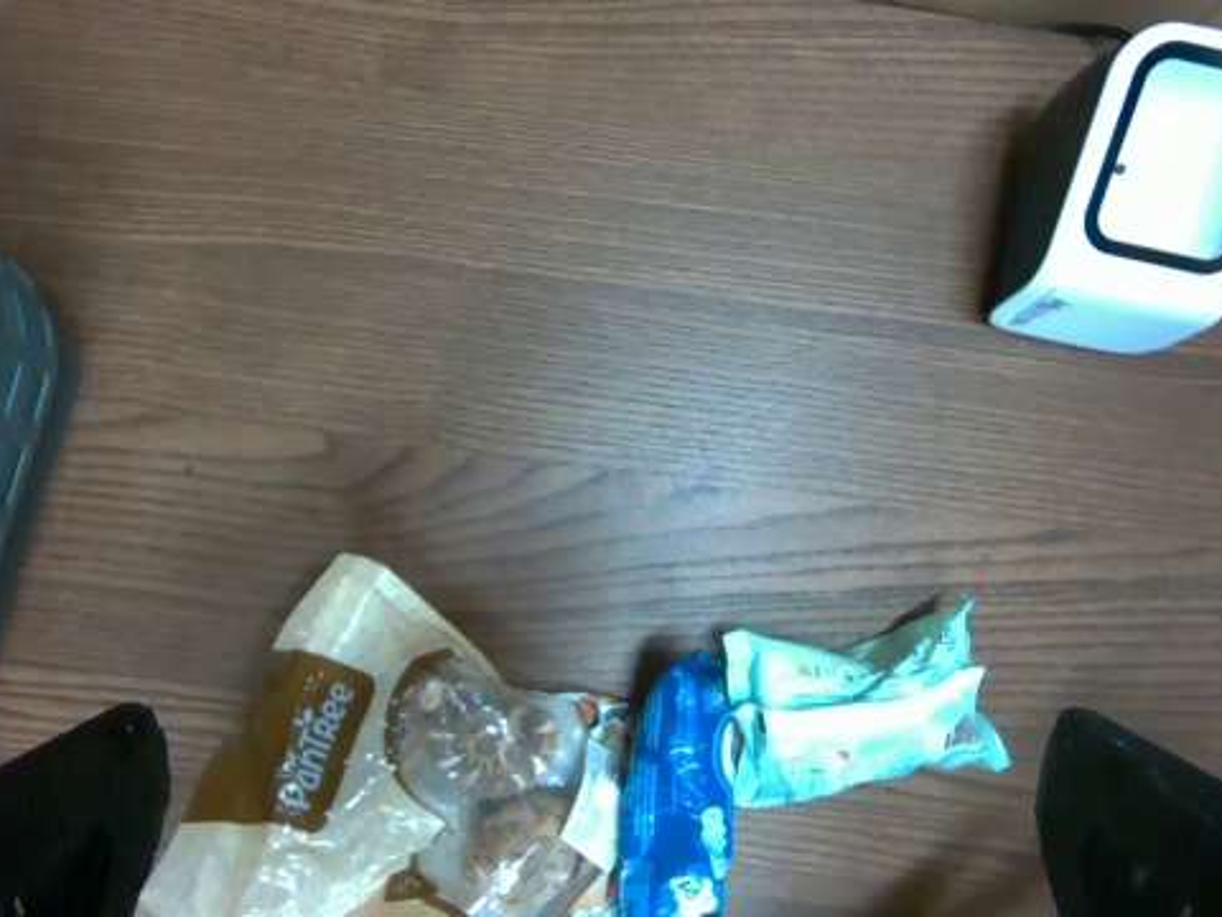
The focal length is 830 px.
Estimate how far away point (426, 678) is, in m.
0.349
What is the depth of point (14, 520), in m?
0.365
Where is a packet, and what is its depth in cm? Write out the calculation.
Location: (823, 750)
Opposite edges: (738, 757), (987, 718)
Size in pixels = √((987 − 738)² + (757 − 718)²) = 252 px
Actual size ≈ 11.7 cm
Distance from the camera = focal length × actual size / size in pixels = 830 × 11.7 / 252 = 38.5 cm
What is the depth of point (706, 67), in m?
0.413
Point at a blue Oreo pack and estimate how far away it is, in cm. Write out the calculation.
Location: (675, 798)
Opposite edges: (628, 784), (729, 787)
Size in pixels = √((729 − 628)² + (787 − 784)²) = 101 px
Actual size ≈ 4.3 cm
Distance from the camera = focal length × actual size / size in pixels = 830 × 4.3 / 101 = 35.3 cm
